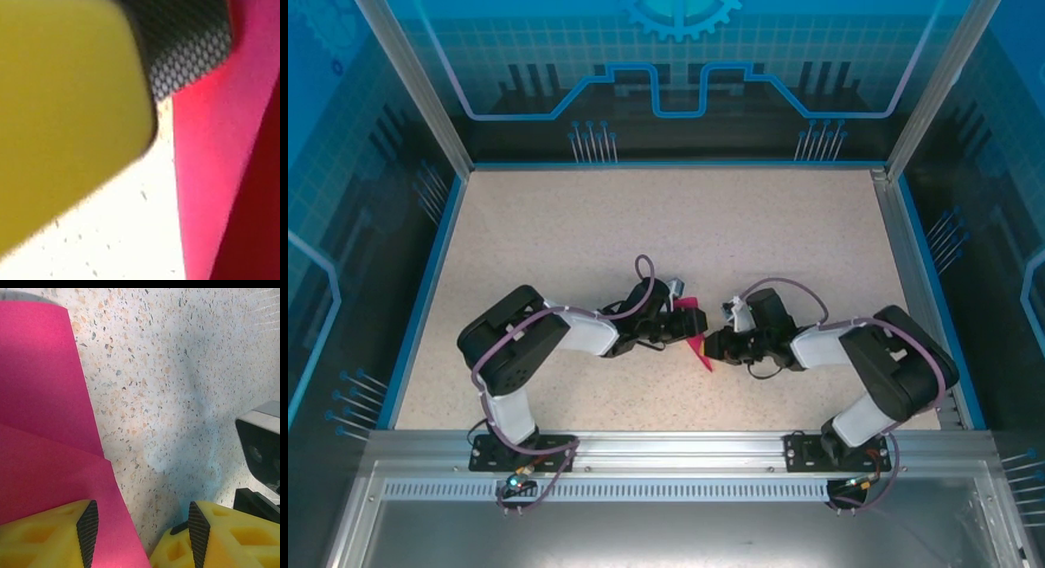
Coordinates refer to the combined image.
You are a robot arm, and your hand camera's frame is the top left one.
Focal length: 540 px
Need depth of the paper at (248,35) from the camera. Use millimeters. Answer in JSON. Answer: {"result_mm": 87}
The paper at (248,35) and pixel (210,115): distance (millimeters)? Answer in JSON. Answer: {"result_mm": 17}
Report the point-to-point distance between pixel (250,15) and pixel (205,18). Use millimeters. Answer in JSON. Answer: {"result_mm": 7}
